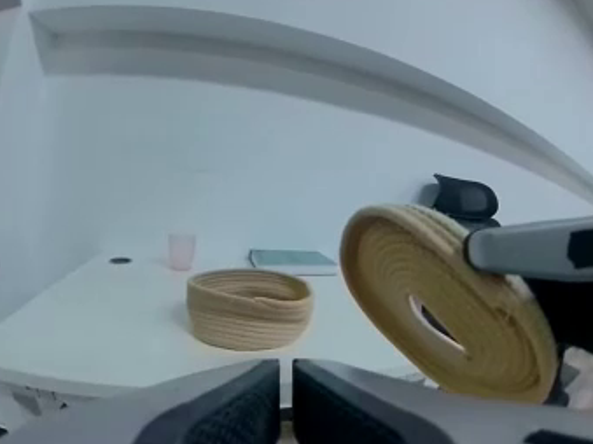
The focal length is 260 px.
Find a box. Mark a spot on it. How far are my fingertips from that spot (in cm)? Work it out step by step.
Where the fingertips would meet: pixel (299, 345), depth ≈ 11.0 cm
Box: pixel (249, 305), depth ≈ 36.4 cm
Ahead = object depth - fingertip depth = 36.4 - 11.0 = 25.4 cm
Right of the fingertips ≈ -5.4 cm
Down from the fingertips ≈ 6.2 cm
Distance = sqrt(ahead^2 + right^2 + down^2) = sqrt(25.4^2 + (-5.4)^2 + 6.2^2) = 26.7 cm
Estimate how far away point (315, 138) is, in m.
0.879
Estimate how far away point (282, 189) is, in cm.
87.7
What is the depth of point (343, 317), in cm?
52.3
